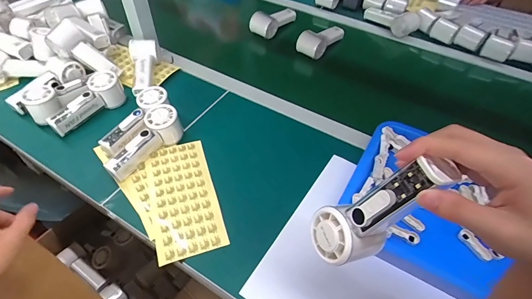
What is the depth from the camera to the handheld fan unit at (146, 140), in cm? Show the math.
Edges: (104, 167), (178, 115)
True span parallel to the image plane: about 16.2 cm
Span in pixels = sqrt((178 - 104)^2 + (167 - 115)^2) = 90 px
Focal length: about 310 px
Distance from the camera = focal length * true span / span in pixels = 310 * 16.2 / 90 = 55.8 cm
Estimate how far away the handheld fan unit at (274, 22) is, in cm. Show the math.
Edges: (248, 22), (296, 18)
True span parallel to the image plane: about 13.2 cm
Span in pixels = sqrt((296 - 248)^2 + (22 - 18)^2) = 48 px
Distance from the camera = focal length * true span / span in pixels = 310 * 13.2 / 48 = 85.2 cm
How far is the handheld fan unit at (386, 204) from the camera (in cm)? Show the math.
Edges: (315, 249), (461, 173)
True span parallel to the image plane: about 15.3 cm
Span in pixels = sqrt((461 - 315)^2 + (249 - 173)^2) = 165 px
Distance from the camera = focal length * true span / span in pixels = 310 * 15.3 / 165 = 28.7 cm
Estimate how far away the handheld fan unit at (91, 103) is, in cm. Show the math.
Edges: (46, 122), (121, 82)
True span parallel to the image plane: about 16.7 cm
Span in pixels = sqrt((121 - 46)^2 + (122 - 82)^2) = 85 px
Distance from the camera = focal length * true span / span in pixels = 310 * 16.7 / 85 = 60.9 cm
